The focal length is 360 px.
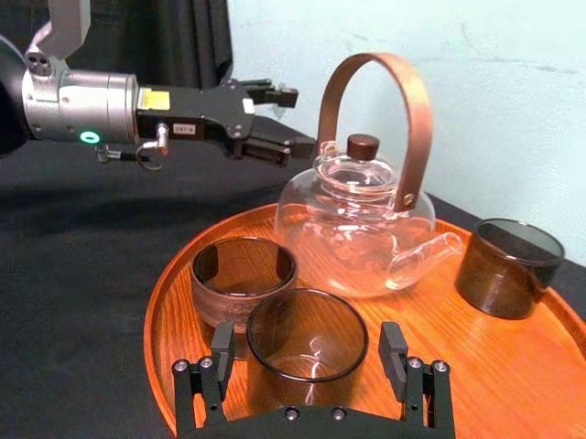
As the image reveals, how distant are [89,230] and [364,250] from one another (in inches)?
11.71

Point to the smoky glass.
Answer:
[306, 344]

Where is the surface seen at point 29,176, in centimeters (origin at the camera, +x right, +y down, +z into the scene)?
(-37.0, -6.7, 49.8)

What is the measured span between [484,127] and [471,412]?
345mm

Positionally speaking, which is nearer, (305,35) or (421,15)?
(421,15)

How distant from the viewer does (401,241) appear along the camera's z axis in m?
0.277

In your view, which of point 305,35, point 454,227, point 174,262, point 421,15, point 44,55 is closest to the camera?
point 44,55

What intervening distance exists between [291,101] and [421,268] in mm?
219

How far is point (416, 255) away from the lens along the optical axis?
0.266 metres

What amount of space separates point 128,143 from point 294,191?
148mm

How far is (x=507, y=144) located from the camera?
423mm

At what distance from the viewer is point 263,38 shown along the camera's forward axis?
2.631ft

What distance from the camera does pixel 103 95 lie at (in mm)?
279

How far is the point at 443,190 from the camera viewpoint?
0.511m

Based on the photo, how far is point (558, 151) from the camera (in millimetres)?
381

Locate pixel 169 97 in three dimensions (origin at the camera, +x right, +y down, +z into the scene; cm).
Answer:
(-10.9, -11.1, 31.2)

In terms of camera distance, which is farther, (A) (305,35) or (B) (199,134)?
(A) (305,35)

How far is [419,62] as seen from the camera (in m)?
0.494
